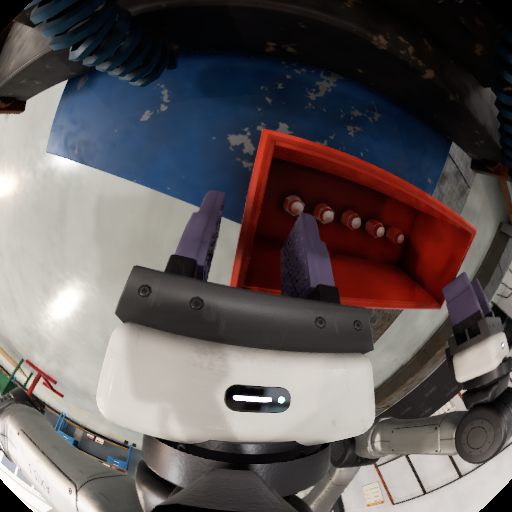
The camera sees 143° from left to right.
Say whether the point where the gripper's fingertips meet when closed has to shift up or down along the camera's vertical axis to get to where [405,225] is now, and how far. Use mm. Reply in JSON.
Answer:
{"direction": "up", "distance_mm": 28}

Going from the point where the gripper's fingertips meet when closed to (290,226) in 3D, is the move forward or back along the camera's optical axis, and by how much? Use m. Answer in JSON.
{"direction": "forward", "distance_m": 0.123}

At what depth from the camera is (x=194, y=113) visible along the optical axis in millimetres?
190

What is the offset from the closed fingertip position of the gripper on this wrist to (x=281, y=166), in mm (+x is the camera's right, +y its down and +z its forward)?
(29, -84, 91)

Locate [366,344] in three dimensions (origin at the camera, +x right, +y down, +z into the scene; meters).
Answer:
(0.043, 0.034, 0.066)

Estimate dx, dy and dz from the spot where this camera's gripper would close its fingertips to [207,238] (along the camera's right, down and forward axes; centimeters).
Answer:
(-2.1, 1.3, -4.2)

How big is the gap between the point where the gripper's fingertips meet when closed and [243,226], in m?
0.009

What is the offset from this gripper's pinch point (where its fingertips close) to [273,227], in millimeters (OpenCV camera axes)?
(22, -15, 123)

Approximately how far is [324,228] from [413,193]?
135 mm

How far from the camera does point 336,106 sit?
0.192 metres

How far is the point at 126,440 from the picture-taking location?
286.3cm

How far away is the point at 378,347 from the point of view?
1.308 metres

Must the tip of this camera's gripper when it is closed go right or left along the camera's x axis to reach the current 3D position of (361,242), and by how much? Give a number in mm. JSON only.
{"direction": "right", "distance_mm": 152}

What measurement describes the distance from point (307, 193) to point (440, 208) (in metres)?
0.154

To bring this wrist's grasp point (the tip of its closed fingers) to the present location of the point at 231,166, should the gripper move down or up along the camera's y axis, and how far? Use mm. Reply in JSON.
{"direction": "up", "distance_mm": 84}

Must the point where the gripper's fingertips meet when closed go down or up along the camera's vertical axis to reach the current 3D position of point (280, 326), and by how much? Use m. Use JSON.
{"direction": "down", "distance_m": 0.043}

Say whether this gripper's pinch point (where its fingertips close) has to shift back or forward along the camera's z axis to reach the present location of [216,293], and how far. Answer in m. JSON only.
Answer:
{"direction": "back", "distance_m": 0.064}

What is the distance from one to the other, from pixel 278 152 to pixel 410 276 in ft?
0.901

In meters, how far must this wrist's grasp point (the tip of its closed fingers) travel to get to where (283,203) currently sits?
0.118

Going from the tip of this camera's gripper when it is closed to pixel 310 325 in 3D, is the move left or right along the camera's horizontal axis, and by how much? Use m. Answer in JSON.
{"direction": "right", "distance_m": 0.019}
